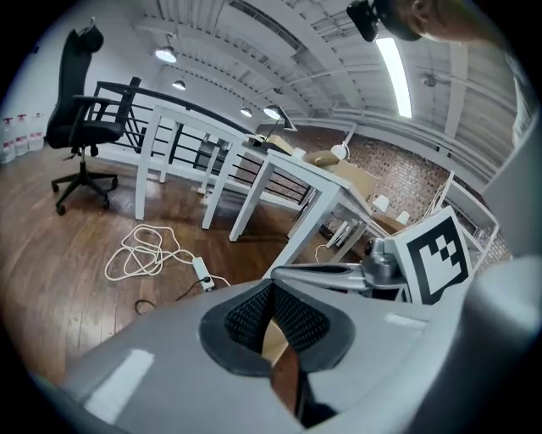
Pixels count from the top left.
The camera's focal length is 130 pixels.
Assess if the spot at pixel (250, 133) is at a larger distance from the camera than the spot at pixel (339, 208). Answer in JSON.
Answer:
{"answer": true}
Distance of the spot at pixel (160, 241) relative to the spot at pixel (250, 133)? Report lengths in m. Answer in JSON.
Answer:
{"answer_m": 1.78}
Tell me how far it is between the spot at pixel (221, 106) and the spot at pixel (339, 208). Report lengths in m. Answer in JSON.
Answer:
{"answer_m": 6.44}
Between the spot at pixel (160, 241) and the spot at pixel (221, 106), how much farther out is the latter? Report lengths in m. Answer in JSON.
Answer:
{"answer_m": 3.64}
